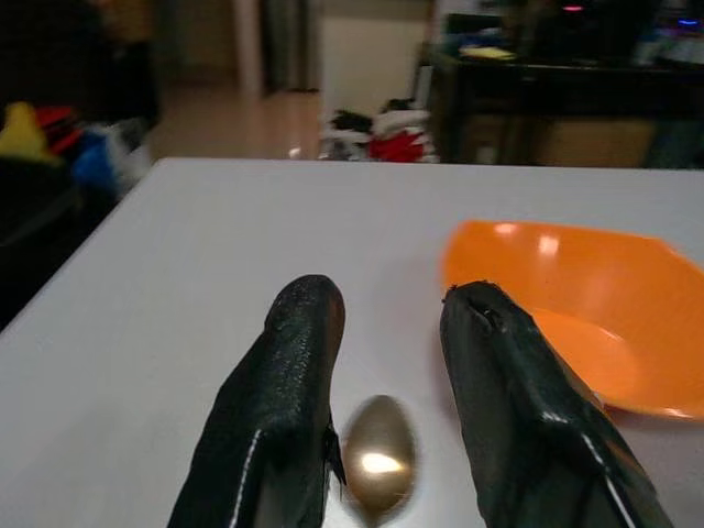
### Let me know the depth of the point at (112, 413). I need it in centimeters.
26 centimeters

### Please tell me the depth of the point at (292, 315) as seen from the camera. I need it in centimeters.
8 centimeters

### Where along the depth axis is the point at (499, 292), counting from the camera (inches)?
3 inches

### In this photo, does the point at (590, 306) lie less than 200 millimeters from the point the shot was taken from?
no

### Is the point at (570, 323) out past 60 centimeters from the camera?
no

